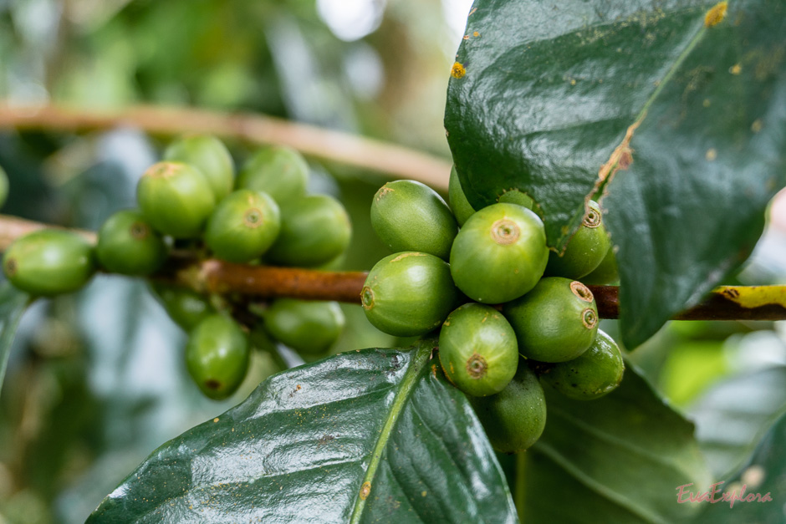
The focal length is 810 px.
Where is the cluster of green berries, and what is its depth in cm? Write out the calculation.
Position in the image: (496, 301)
Endpoints: (378, 193), (599, 396)
Apparent span = √((599 − 378)² + (396 − 193)²) = 300 px
Physical span ≈ 4.0 cm
Distance = focal length × physical span / apparent span = 810 × 4.0 / 300 = 10.8 cm
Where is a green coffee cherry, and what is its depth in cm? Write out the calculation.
Position in the image: (499, 253)
Endpoints: (466, 294), (533, 212)
Apparent span = √((533 − 466)² + (294 − 212)²) = 106 px
Physical span ≈ 1.3 cm
Distance = focal length × physical span / apparent span = 810 × 1.3 / 106 = 9.9 cm
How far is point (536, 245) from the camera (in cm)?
10.1
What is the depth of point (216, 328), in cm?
14.1
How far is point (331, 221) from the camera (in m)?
0.146
